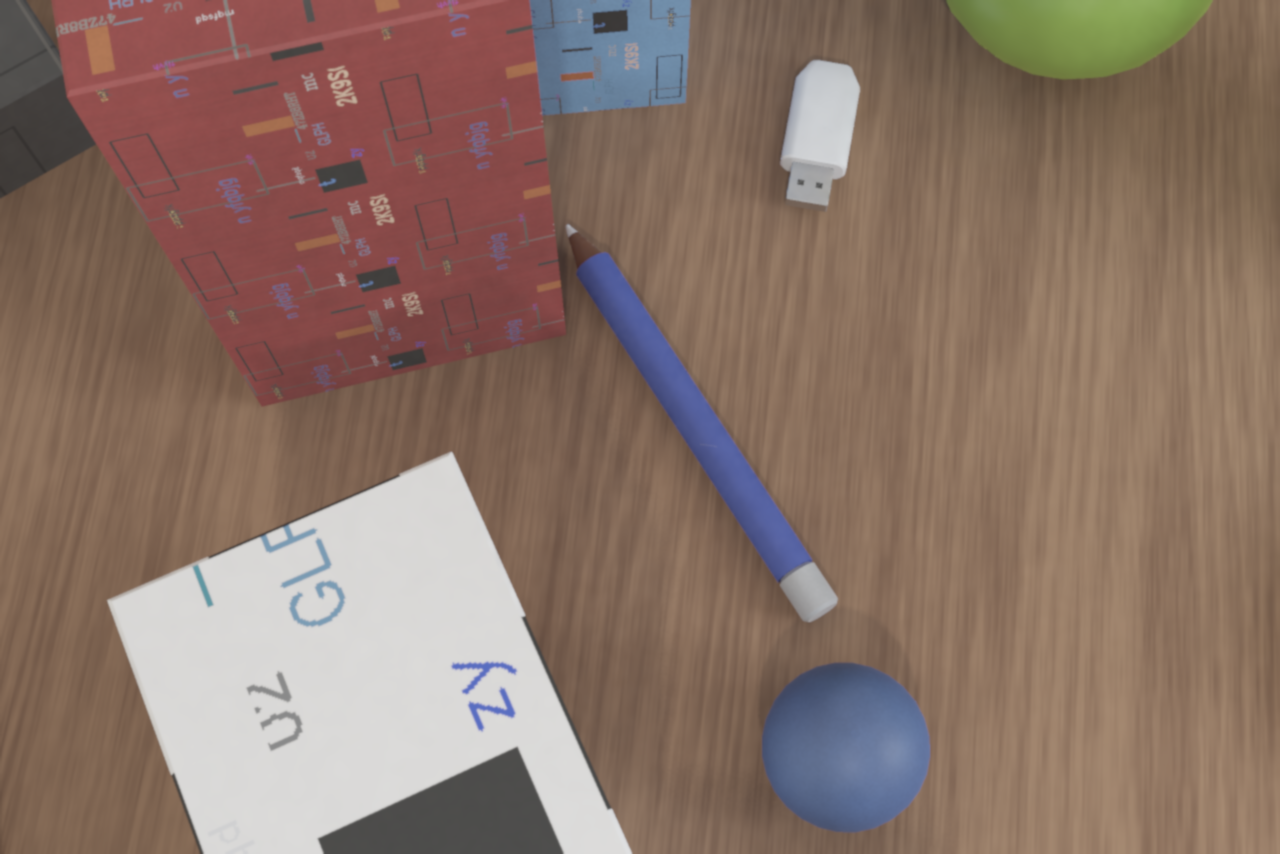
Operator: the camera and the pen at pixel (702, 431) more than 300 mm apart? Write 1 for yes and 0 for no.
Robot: 1
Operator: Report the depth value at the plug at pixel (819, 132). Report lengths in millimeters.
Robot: 477 mm
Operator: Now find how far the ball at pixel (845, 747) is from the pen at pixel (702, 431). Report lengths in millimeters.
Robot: 98 mm
